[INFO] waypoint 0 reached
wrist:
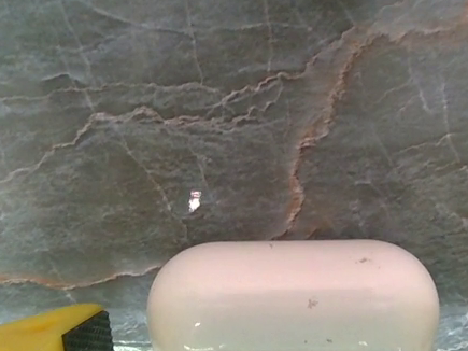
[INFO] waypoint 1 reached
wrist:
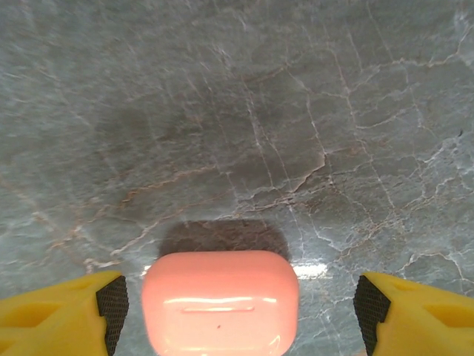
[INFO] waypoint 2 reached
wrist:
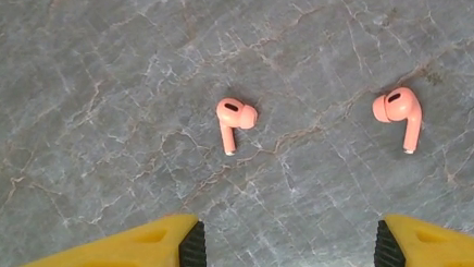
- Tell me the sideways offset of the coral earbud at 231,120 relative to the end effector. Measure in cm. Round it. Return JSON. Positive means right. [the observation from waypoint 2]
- {"right_cm": -3}
